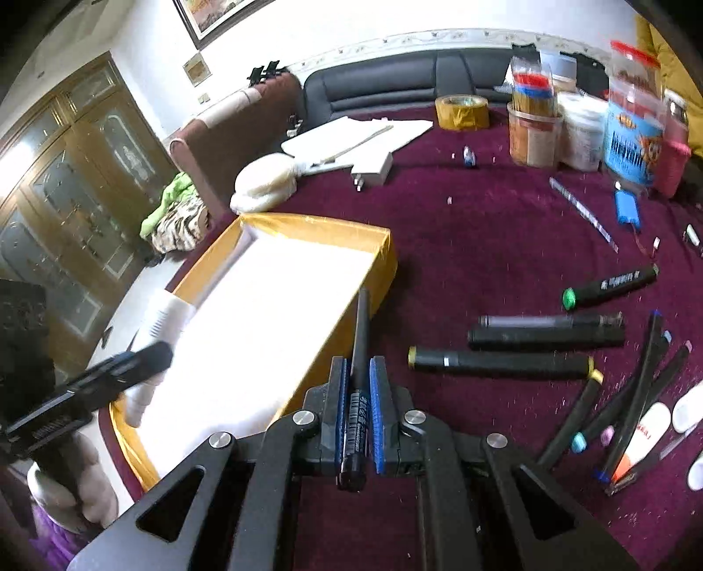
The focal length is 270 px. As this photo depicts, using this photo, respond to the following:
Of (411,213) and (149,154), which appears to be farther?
(149,154)

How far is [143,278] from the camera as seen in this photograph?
218.3cm

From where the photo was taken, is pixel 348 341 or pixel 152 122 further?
pixel 152 122

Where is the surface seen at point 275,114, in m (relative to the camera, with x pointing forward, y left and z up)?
(1.286, 0.461, 1.081)

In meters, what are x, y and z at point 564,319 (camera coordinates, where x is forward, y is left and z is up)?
(0.162, -0.164, -0.017)

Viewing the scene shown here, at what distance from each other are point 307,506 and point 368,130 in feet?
1.945

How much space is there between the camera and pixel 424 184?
0.321 meters

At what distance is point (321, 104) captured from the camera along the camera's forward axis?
4.155 ft

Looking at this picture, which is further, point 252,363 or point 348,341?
point 252,363

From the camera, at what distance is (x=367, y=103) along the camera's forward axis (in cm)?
117.8

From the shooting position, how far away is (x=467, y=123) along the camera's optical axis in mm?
382

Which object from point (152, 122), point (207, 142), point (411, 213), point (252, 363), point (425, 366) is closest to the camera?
point (425, 366)

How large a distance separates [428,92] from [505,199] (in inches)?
46.51

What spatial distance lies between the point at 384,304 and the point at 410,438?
0.169m

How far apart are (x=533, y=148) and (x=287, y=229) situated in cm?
34.3

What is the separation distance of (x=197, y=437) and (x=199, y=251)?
1.001 feet

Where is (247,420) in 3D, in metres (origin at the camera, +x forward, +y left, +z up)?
(0.196, 0.088, -0.103)

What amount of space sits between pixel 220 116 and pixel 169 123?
1.899m

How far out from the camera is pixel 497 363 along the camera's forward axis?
0.162 metres

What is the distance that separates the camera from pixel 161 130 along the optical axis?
204.0 centimetres

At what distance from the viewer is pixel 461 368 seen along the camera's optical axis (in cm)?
17.1

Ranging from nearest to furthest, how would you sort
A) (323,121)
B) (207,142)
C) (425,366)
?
1. (425,366)
2. (207,142)
3. (323,121)

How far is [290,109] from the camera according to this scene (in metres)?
1.363
